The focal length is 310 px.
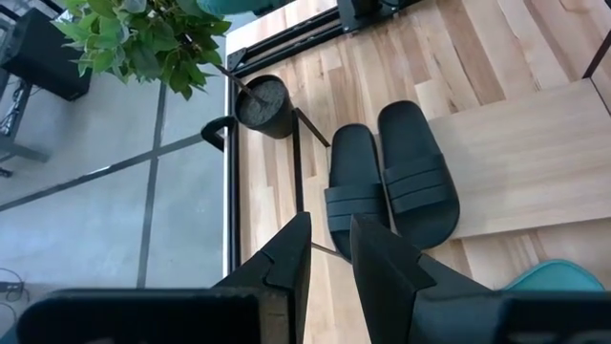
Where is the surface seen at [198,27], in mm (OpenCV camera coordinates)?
(-142, -190, 397)

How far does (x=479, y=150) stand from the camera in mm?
473

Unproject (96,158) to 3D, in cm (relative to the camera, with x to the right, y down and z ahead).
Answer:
(-180.0, -14.1, 261.6)

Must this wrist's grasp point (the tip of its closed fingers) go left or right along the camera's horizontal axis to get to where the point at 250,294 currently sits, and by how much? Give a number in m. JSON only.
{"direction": "left", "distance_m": 0.017}

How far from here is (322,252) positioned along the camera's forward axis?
0.571 metres

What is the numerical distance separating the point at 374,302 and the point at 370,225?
0.073 feet

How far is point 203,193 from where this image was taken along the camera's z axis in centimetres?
194.5

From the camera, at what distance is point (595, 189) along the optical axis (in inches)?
15.61

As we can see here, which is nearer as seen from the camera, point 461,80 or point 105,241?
point 461,80

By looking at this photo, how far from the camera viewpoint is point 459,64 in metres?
0.583

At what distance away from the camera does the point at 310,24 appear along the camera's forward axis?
30.27 inches

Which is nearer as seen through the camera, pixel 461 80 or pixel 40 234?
pixel 461 80

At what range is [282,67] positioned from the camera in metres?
0.784

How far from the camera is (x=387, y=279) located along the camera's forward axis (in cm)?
7.2

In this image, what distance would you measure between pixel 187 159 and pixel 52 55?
6.361 feet

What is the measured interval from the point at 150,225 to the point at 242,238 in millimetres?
1671

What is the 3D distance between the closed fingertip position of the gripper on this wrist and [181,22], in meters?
0.375

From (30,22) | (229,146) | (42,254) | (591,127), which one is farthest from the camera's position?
(30,22)

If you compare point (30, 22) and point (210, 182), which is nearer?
point (210, 182)

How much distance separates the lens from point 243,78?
0.828 meters

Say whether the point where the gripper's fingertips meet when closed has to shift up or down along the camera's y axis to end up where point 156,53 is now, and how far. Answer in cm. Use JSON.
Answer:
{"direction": "up", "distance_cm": 16.4}

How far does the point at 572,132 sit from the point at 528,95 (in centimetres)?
8.2

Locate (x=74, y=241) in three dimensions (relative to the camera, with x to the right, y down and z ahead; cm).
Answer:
(-177.5, 50.7, 233.1)

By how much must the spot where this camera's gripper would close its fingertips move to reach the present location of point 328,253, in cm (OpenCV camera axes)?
(2.8, 12.5, 45.5)

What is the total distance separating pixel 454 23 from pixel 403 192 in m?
0.406

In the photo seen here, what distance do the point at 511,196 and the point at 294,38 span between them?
2.013 ft

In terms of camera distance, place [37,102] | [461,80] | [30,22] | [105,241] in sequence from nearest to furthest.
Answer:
[461,80] → [105,241] → [30,22] → [37,102]
